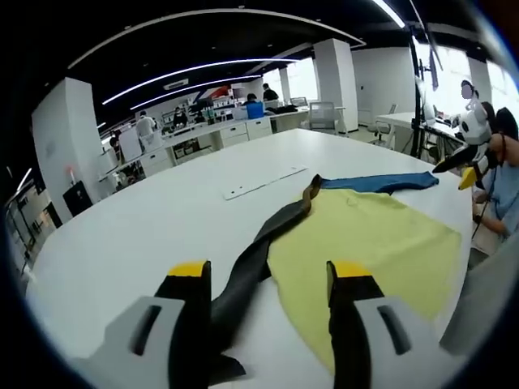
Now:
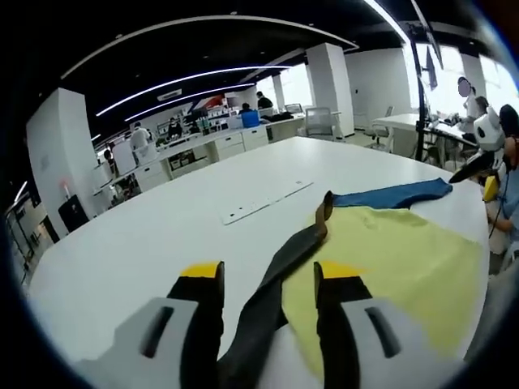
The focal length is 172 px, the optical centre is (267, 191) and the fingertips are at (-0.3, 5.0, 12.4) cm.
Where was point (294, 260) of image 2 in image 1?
[281, 225]
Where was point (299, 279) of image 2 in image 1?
[285, 241]
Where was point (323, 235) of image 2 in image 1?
[307, 208]
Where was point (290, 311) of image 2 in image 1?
[274, 266]
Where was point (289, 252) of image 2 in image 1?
[278, 219]
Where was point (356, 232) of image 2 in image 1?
[339, 209]
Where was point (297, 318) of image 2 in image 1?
[280, 274]
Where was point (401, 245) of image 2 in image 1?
[377, 222]
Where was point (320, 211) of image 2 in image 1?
[307, 189]
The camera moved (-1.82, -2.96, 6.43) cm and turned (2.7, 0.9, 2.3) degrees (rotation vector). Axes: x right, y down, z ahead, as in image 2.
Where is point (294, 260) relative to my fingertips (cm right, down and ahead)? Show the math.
Same point in image 1: (281, 225)
Lens distortion: too large to triangulate
Depth ≈ 25.5 cm
Right of the camera ≈ 4.4 cm
Down from the camera ≈ 10.9 cm
From the fingertips = (right, down, depth) − fingertips = (4.4, 10.9, 25.5) − (-0.3, 5.0, 12.4) = (4.7, 5.9, 13.1) cm
Between the fingers? no
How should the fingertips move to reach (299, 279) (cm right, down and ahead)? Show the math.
Same point in image 1: (285, 241)
Lens distortion: too large to triangulate
Depth ≈ 23.4 cm
Right of the camera ≈ 4.9 cm
Down from the camera ≈ 13.3 cm
From the fingertips = (right, down, depth) − fingertips = (4.9, 13.3, 23.4) − (-0.3, 5.0, 12.4) = (5.2, 8.3, 11.0) cm
Between the fingers? no
